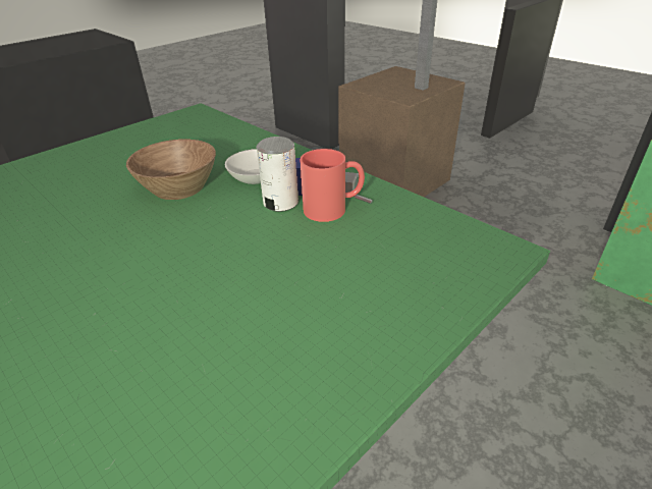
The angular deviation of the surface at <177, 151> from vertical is 25°.
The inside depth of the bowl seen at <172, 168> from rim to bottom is 59mm.
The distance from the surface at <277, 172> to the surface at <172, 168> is 292mm.
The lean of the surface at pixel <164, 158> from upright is 28°.
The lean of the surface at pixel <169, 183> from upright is 23°.
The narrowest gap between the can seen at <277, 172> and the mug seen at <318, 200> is 14mm.
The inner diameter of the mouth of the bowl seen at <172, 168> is 159mm.
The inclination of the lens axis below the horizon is 37°.
